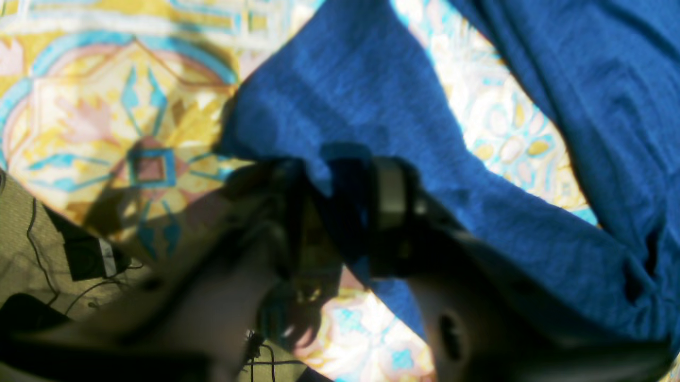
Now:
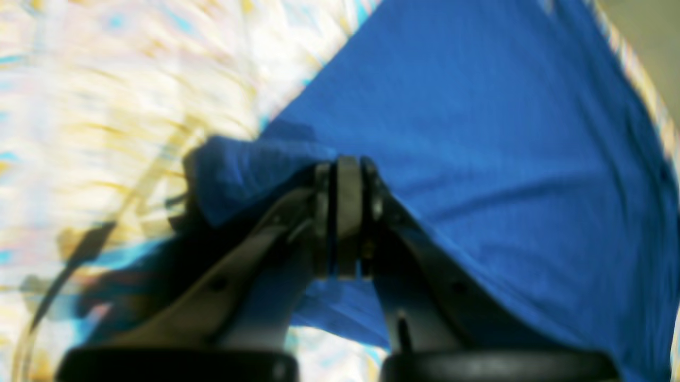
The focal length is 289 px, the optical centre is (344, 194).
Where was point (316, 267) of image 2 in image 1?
on the gripper
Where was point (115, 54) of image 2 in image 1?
out of view
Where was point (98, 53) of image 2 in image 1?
out of view
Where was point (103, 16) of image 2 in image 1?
out of view
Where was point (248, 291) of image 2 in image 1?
on the gripper
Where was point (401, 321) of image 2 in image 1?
on the gripper
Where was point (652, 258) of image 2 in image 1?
out of view
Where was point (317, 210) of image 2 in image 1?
on the gripper
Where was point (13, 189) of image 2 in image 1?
out of view
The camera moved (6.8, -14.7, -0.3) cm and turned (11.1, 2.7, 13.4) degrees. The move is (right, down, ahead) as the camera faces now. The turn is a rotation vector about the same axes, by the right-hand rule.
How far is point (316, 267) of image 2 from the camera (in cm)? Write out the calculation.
Same point in image 1: it moves with the camera, so can't triangulate
Depth by eye ≈ 9.7 cm
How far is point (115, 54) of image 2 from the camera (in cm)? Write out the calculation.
Same point in image 1: out of view, so can't triangulate
Depth by eye ≈ 15.1 cm
